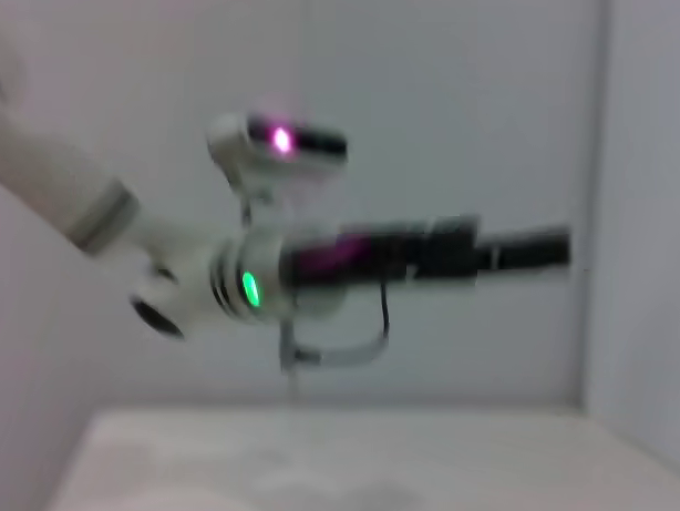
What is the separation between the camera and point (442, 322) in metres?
0.82

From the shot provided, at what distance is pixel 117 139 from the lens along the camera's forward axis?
733mm

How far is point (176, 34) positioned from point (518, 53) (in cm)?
38.9

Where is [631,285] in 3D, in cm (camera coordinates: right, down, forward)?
(34.1, 3.5, 78.9)

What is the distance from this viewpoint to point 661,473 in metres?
0.72

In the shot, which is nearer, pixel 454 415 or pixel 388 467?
pixel 388 467

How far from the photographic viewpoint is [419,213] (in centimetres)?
79.6

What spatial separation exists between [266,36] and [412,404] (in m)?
0.47

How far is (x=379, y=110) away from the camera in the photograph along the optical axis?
0.77 m

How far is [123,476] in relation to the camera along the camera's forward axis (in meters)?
0.62

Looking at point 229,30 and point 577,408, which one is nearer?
point 229,30

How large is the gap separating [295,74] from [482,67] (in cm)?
21.9

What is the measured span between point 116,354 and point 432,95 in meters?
0.47

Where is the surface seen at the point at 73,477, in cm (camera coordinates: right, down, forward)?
(-24.1, 20.1, 61.5)

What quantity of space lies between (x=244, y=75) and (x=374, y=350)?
354mm

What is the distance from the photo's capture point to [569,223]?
83.7 centimetres

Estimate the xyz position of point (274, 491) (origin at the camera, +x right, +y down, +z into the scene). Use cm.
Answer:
(-6.0, 21.4, 61.3)

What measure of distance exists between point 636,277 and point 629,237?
0.05 meters

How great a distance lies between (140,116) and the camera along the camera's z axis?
2.403 ft

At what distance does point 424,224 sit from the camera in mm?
793
